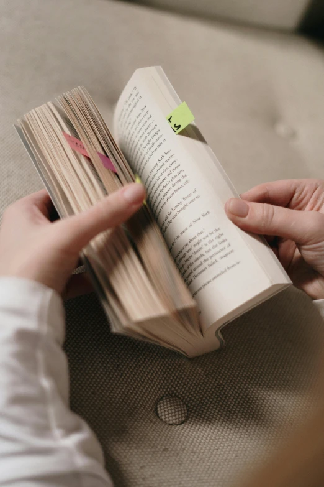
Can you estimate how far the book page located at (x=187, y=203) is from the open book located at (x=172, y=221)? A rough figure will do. 17 mm
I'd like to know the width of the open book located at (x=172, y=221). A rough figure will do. 105 mm
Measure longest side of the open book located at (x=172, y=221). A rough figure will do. 185 mm
